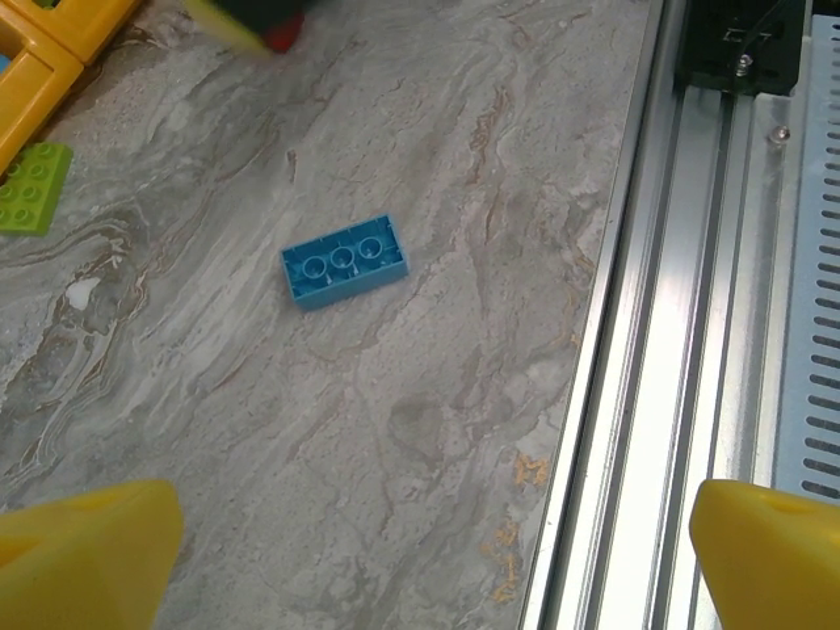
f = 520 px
Someone behind the camera is looking at the light blue studded plastic brick near <357, 259>. Which way should they turn their head to see the lime green lego near <30, 190>, left or right? -> left
Using pixel coordinates with the origin at the top-left corner, does the lime green lego near <30, 190> have a smaller x value than the light blue studded plastic brick near <357, 259>? -> yes
